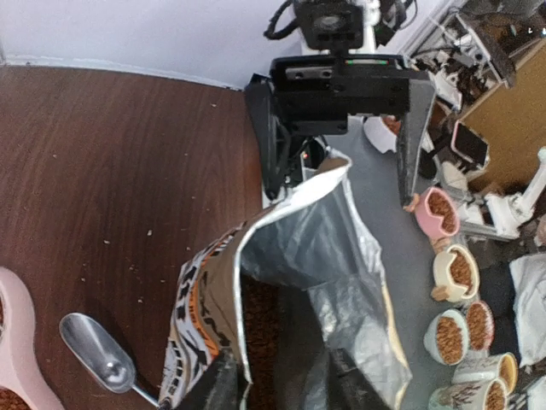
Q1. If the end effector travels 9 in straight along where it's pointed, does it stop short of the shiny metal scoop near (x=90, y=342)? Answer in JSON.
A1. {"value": false}

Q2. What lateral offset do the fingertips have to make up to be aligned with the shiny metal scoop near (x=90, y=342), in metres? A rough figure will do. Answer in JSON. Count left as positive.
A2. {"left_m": 0.23}

